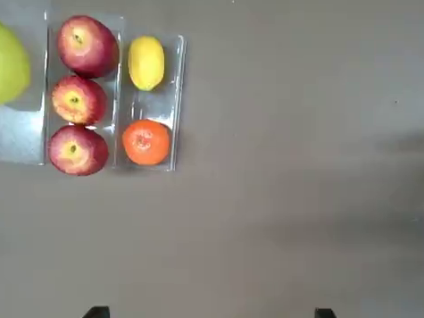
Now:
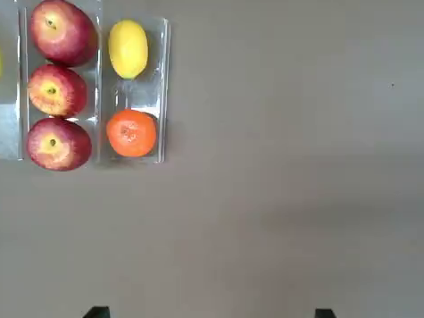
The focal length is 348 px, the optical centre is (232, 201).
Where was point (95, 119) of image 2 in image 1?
[112, 127]
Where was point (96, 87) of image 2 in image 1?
[115, 98]
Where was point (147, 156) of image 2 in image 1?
[160, 164]
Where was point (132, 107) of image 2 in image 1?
[147, 117]
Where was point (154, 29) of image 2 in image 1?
[171, 45]
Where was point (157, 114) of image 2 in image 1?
[171, 125]
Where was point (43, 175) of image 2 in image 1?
[61, 179]
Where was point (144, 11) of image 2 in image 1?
[161, 28]
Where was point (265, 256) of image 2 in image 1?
[270, 264]
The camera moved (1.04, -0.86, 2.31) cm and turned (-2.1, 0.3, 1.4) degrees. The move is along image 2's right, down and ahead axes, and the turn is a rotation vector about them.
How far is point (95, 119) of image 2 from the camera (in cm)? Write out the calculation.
Match in image 1: (112, 127)
Lens distortion: small
With the camera's turn undone = (112, 127) rotated by (2.1, -0.3, -1.4) degrees = (107, 116)
Parallax in x = 107 - 95 = 12 px
Pixels from centre = 107 - 232 = -125 px
Depth = (focal length * move right - pixels from centre * move ahead) / parallax = (348 * 1.04 - (-125) * 2.31) / 12 = (361.92 - (-288.75)) / 12 = 650.67 / 12 = 54.2 cm
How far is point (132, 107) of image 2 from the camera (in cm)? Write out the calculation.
Match in image 1: (147, 117)
Lens distortion: small
With the camera's turn undone = (147, 117) rotated by (2.1, -0.3, -1.4) degrees = (142, 105)
Parallax in x = 142 - 132 = 10 px
Pixels from centre = 142 - 232 = -90 px
Depth = (focal length * move right - pixels from centre * move ahead) / parallax = (348 * 1.04 - (-90) * 2.31) / 10 = (361.92 - (-207.9)) / 10 = 569.82 / 10 = 57.0 cm
